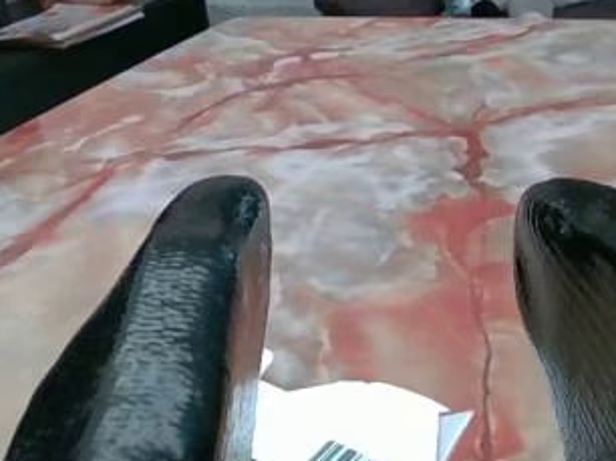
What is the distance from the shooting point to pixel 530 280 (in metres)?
0.098

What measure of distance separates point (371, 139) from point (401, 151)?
0.029 m

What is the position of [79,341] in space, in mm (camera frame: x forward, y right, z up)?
(66, -19, -9)

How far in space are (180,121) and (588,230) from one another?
0.538m

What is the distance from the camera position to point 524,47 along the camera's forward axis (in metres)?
0.695

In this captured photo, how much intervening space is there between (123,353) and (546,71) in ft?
2.011

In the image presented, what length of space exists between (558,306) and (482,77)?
1.847 ft

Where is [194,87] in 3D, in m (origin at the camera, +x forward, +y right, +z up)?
(0.675, -0.096, 0.121)

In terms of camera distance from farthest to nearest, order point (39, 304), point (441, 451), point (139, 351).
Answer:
point (39, 304), point (441, 451), point (139, 351)

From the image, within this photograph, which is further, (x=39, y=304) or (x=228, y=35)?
(x=228, y=35)

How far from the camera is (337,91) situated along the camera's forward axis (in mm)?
626

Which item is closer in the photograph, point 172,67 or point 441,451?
point 441,451

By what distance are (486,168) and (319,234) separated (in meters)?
0.120

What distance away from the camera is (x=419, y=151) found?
1.662 feet

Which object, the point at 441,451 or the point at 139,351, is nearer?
the point at 139,351

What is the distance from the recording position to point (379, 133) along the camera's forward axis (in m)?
0.540

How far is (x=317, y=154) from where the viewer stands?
51.7cm

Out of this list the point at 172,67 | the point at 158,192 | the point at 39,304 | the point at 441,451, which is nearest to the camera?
the point at 441,451

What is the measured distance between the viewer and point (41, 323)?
368 millimetres

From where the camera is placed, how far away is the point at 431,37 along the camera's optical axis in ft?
2.457

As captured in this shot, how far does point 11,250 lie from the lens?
435 mm

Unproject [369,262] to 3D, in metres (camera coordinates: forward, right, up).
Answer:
(0.390, 0.029, -0.015)

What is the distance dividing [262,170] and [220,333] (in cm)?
43.9
